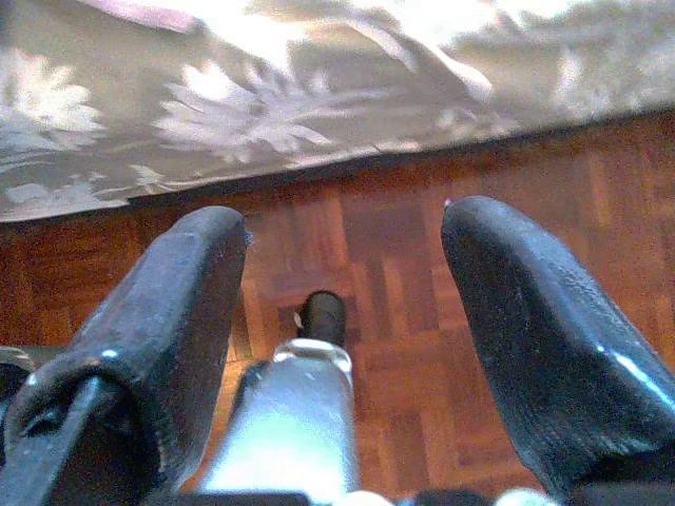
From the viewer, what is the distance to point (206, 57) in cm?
27.2

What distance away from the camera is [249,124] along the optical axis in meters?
0.344

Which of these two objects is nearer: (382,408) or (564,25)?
(564,25)

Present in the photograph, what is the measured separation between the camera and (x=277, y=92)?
1.007 feet

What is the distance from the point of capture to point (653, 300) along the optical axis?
2.372ft

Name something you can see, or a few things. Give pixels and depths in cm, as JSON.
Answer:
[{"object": "floor", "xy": [391, 274], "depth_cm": 69.7}]

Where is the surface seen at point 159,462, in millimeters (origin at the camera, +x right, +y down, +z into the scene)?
(-26, 32, 63)

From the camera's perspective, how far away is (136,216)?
2.197ft

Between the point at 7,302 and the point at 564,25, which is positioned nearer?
the point at 564,25

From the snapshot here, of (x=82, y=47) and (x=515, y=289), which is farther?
(x=82, y=47)

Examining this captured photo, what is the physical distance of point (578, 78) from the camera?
362 millimetres

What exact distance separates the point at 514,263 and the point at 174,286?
2.15 inches

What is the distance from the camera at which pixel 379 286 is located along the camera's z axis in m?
0.698

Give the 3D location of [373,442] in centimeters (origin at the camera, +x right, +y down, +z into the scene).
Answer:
(6.8, 32.6, 70.5)

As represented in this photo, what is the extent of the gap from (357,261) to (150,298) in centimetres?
63.7

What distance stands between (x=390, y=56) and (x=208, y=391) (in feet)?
0.923

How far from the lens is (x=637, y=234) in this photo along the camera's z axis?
717 mm

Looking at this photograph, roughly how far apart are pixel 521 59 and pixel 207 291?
1.088ft
